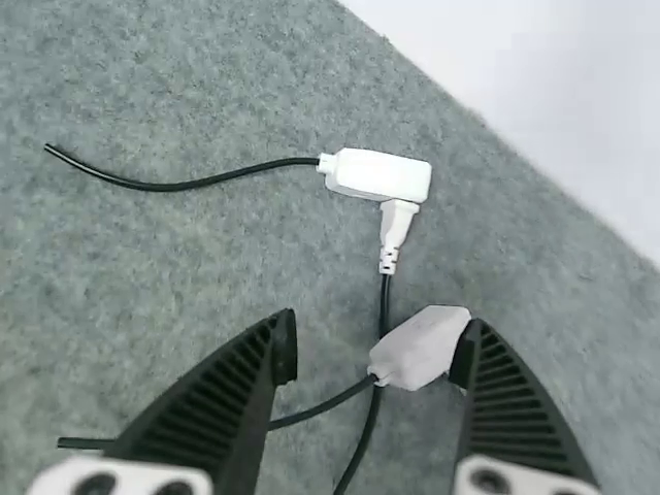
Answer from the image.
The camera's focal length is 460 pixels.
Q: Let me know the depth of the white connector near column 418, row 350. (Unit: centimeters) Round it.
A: 21 cm
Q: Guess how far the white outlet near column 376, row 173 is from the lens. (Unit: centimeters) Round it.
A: 23 cm
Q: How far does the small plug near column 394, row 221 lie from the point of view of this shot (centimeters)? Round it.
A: 24 cm
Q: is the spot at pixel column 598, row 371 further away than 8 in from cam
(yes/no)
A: yes
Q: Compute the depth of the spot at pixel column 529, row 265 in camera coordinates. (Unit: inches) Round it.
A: 11 in
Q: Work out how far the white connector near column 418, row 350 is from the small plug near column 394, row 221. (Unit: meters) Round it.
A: 0.07 m
